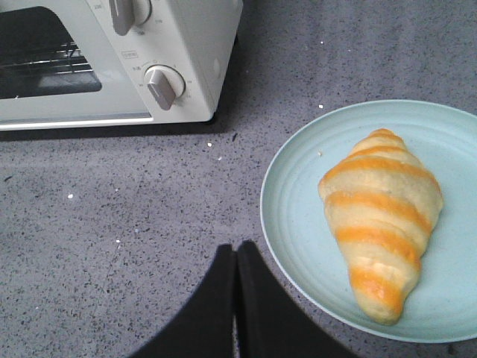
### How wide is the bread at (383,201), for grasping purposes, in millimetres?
76mm

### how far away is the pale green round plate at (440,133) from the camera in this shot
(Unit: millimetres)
312mm

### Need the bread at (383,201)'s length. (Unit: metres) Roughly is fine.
0.12m

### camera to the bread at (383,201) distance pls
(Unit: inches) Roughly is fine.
10in

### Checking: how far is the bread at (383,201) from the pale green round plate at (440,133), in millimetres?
113mm

